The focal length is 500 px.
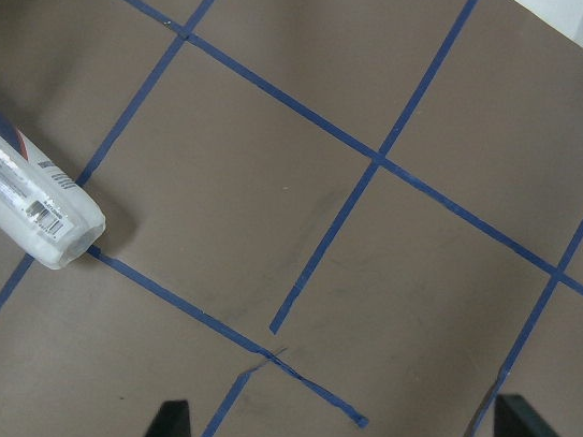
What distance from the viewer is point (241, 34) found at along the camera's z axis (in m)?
0.532

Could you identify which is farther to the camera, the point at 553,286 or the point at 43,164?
the point at 553,286

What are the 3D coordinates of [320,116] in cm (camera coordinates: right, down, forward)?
(3.1, -10.8, 53.3)

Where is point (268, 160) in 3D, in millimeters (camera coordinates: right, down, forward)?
(-24, -61, 525)

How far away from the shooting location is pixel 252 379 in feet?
1.670

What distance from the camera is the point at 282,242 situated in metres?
0.521

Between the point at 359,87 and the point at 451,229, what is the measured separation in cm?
18.3

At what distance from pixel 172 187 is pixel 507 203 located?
36.0 cm

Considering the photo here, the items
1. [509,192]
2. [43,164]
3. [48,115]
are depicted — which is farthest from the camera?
[509,192]

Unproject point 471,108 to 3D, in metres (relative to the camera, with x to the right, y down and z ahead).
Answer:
(0.198, -0.120, 0.547)

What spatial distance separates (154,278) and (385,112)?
0.300 m

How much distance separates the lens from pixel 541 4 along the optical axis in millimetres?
578

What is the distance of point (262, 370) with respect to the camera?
0.510m

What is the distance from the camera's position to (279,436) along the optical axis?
0.507 meters

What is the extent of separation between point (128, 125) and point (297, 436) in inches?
14.34

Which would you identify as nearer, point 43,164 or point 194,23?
point 43,164

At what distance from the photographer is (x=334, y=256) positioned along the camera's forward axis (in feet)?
1.720

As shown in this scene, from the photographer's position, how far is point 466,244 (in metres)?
0.537

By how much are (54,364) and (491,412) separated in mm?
455

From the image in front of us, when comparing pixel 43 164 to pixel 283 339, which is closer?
pixel 43 164

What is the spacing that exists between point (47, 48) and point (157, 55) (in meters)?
0.109

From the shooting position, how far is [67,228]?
436mm

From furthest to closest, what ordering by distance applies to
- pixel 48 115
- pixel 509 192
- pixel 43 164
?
1. pixel 509 192
2. pixel 48 115
3. pixel 43 164
